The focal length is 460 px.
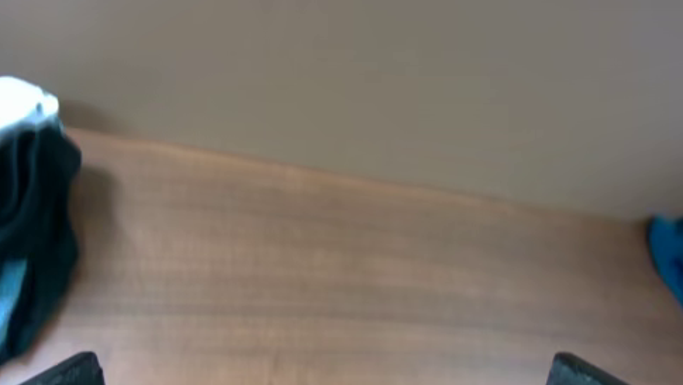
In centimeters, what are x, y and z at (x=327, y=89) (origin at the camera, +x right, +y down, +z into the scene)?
(-1.7, -12.2, 55.3)

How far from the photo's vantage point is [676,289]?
75.6 centimetres

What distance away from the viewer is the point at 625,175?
2.383 ft

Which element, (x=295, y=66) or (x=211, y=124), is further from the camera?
(x=211, y=124)

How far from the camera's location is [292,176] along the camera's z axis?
649 millimetres

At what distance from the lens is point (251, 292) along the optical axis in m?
0.52

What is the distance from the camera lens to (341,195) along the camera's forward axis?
2.157 feet

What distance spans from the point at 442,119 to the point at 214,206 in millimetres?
315

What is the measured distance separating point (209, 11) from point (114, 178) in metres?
0.24

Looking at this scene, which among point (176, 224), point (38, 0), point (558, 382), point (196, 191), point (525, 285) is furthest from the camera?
point (525, 285)

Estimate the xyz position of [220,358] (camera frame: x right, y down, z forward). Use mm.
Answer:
(-126, 173, 464)

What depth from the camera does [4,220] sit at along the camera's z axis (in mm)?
378

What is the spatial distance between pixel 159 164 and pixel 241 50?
196 mm

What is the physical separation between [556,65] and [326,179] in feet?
1.07

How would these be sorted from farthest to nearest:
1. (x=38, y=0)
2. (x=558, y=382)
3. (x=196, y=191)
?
(x=196, y=191)
(x=38, y=0)
(x=558, y=382)

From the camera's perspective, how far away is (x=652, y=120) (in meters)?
0.63

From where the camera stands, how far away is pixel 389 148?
647mm

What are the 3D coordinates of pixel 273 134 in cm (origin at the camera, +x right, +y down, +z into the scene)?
(-9.0, -7.6, 61.1)

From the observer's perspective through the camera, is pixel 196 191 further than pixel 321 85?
Yes

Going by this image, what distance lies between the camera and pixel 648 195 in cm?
77.5

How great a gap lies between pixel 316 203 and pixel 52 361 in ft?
1.16

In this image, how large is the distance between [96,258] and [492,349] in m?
0.48

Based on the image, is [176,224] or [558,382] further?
[176,224]
